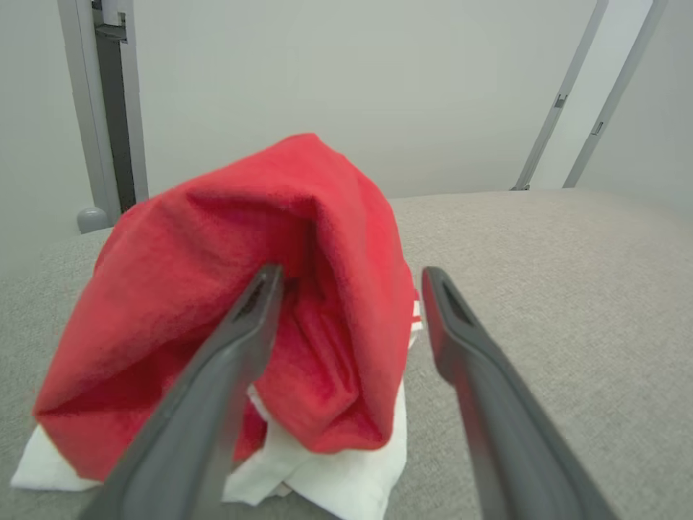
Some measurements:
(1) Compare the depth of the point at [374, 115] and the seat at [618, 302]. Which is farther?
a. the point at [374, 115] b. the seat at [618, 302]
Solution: a
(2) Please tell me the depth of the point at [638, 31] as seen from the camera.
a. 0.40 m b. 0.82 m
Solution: b
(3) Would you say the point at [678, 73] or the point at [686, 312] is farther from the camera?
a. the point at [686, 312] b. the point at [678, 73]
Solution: b
